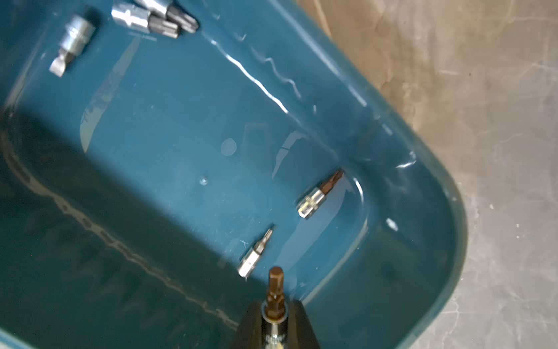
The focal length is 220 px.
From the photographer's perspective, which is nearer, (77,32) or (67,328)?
(67,328)

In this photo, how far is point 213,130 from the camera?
0.478 ft

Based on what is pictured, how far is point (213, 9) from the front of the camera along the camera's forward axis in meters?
0.122

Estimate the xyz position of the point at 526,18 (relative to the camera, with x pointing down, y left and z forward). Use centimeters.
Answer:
(-9.8, -16.6, 16.3)

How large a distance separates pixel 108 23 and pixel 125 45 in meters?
0.013

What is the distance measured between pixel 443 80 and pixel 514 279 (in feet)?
0.549

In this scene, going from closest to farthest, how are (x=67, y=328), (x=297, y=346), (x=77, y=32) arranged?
(x=297, y=346)
(x=67, y=328)
(x=77, y=32)

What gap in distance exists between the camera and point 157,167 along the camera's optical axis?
0.145 m

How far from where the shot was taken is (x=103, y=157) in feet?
0.461

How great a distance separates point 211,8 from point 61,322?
0.165 m

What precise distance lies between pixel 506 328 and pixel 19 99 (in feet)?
1.303

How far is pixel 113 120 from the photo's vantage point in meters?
0.138

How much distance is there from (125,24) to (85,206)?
109mm

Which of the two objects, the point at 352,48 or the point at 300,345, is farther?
the point at 352,48

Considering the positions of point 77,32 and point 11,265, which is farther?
point 77,32

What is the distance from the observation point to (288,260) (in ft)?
0.531

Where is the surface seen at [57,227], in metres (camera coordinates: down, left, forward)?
(0.030, 0.134, 0.129)

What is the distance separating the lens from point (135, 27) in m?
0.130

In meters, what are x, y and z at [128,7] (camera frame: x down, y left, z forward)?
(-0.087, 0.084, 0.126)

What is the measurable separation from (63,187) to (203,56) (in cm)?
12.1

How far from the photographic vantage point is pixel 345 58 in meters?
0.089

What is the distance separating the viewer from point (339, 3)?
14.8 centimetres

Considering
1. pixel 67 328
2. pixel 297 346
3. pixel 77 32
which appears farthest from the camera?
pixel 77 32
